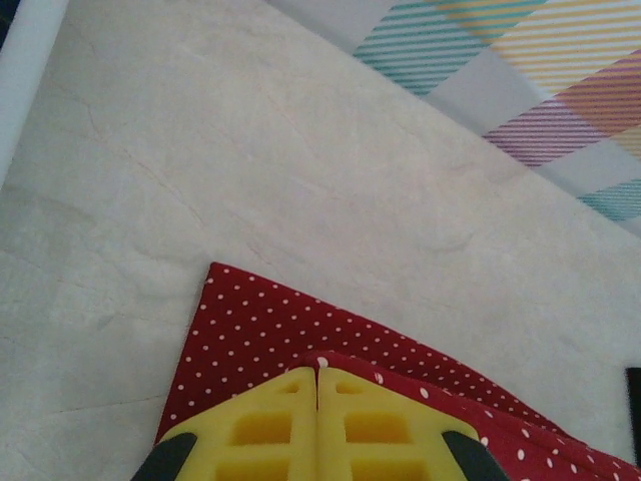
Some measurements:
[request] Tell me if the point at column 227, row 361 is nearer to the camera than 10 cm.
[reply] Nope.
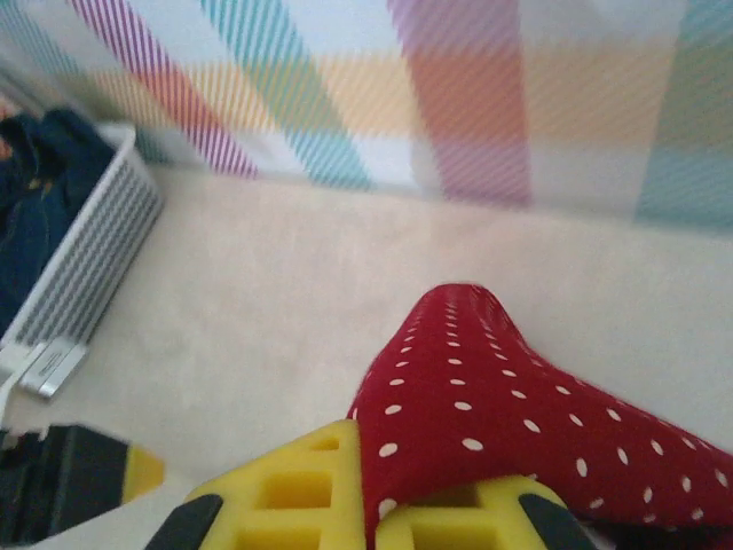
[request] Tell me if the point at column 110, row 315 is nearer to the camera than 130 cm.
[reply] Yep.
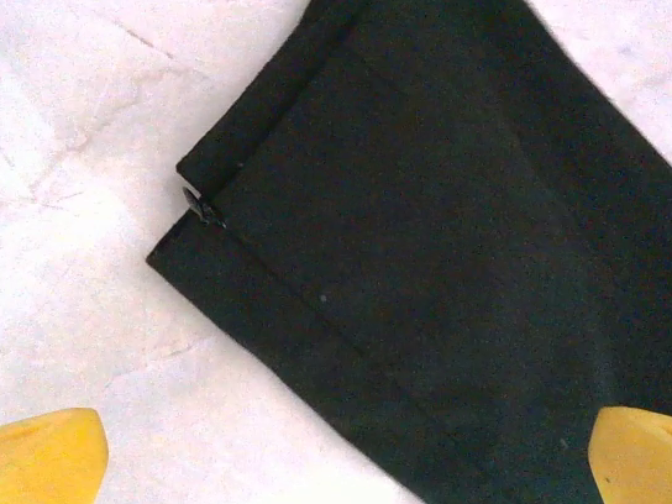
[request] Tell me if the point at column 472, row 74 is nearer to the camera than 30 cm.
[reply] Yep.
